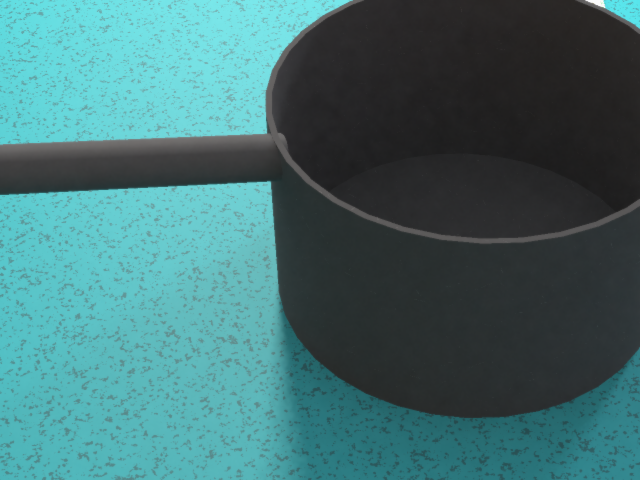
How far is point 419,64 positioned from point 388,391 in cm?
19.0

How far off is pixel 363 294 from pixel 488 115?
192mm

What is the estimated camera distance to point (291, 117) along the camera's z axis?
0.800m

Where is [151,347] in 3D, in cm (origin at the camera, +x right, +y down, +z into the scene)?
(-8.3, 5.3, 79.0)

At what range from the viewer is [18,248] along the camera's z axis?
0.843 metres

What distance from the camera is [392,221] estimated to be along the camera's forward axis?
0.850 meters

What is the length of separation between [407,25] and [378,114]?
0.055 meters

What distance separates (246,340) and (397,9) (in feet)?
0.613

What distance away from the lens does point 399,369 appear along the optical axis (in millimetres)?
741

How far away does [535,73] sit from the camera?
0.845 meters

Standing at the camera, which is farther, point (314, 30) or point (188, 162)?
point (314, 30)

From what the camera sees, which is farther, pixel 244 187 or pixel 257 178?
pixel 244 187

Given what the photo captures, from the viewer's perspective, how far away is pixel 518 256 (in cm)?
68.0

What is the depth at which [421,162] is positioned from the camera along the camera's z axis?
34.88 inches

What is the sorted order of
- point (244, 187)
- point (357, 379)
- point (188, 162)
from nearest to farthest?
point (188, 162)
point (357, 379)
point (244, 187)

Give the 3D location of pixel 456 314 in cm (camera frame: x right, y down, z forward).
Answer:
(6.0, 3.3, 70.6)

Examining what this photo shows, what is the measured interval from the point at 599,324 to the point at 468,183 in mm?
164

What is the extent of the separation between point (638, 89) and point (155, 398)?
0.284 metres

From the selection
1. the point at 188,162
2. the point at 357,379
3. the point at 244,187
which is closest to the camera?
the point at 188,162

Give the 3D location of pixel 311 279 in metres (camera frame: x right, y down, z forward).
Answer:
(-0.004, 0.018, 0.745)

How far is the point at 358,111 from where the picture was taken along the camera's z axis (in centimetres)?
85.1

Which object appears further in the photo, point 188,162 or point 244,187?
point 244,187

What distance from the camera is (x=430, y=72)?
2.800 feet
